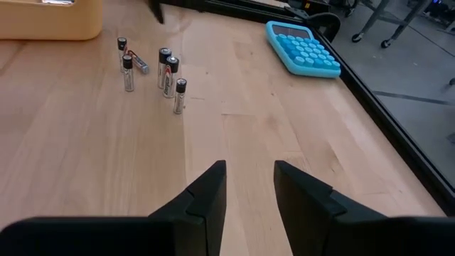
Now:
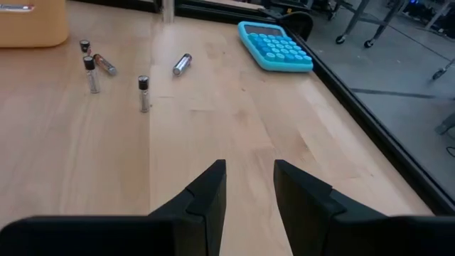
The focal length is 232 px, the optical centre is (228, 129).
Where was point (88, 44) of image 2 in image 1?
[125, 42]
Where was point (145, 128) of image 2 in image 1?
[179, 130]
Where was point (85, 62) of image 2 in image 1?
[124, 60]
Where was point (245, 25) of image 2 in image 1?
[273, 26]
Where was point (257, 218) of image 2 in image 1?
hidden
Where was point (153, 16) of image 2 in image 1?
[180, 11]
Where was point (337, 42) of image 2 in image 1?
[353, 40]
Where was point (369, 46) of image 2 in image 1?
[386, 46]
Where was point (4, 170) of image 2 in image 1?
[51, 167]
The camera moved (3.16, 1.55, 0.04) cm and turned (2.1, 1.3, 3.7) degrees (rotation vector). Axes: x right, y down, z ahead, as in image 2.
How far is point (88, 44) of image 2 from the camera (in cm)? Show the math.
Match in image 1: (125, 42)
Lens distortion: small
Without the rotation = (125, 42) rotated by (-2.1, -1.3, -3.7) degrees = (115, 58)
Disparity in x = 115 − 88 = 27 px
Pixels from centre = 115 − 228 = -113 px
Depth = (focal length × move right − pixels from centre × move ahead) ÷ disparity = (232 × 3.16 − (-113) × 0.04) ÷ 27 = (733.12 − (-4.52)) ÷ 27 = 737.64 ÷ 27 = 27.3 cm
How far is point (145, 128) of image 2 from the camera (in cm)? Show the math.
Match in image 1: (179, 130)
Lens distortion: small
Without the rotation = (179, 130) rotated by (-2.1, -1.3, -3.7) degrees = (174, 142)
Disparity in x = 174 − 145 = 29 px
Pixels from centre = 174 − 228 = -54 px
Depth = (focal length × move right − pixels from centre × move ahead) ÷ disparity = (232 × 3.16 − (-54) × 0.04) ÷ 29 = (733.12 − (-2.16)) ÷ 29 = 735.28 ÷ 29 = 25.4 cm
